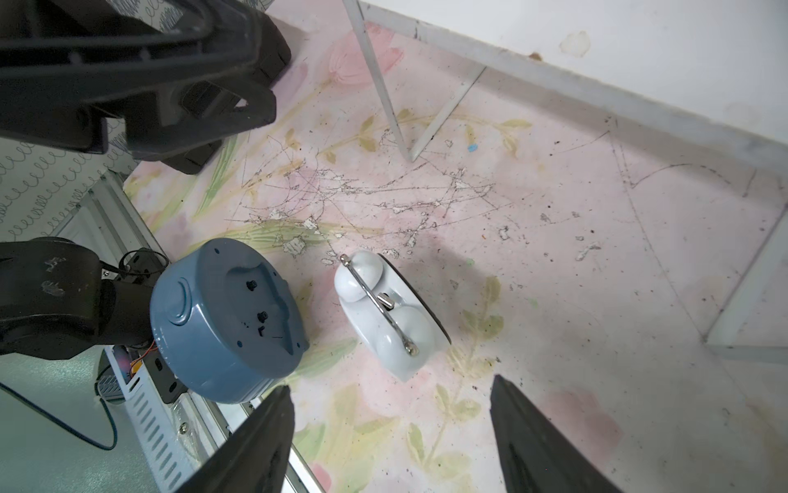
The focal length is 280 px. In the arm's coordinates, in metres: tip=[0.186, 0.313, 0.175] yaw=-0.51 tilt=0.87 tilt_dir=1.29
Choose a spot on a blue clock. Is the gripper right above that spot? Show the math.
Blue clock: pixel (226, 319)
Spot straight below the gripper: (438, 375)
Offset right in the picture ≈ -0.131 m
Offset up in the picture ≈ 0.034 m
Picture right, in the arm's axes = (cos(yaw), sin(yaw)) = (cos(-0.51), sin(-0.51)) = (0.873, -0.488)
Picture up, in the arm's axes = (-sin(yaw), cos(yaw)) = (0.488, 0.873)
Move = offset right × picture right + offset up × picture up = -0.131 × (0.873, -0.488) + 0.034 × (0.488, 0.873) = (-0.098, 0.094) m
New position = tip + move = (0.186, 0.313) + (-0.098, 0.094) = (0.088, 0.407) m
Length of the move = √((-0.098)² + 0.094²) = 0.136 m
Lined up (within 0.02 m)? 0.136 ≥ 0.02, so no
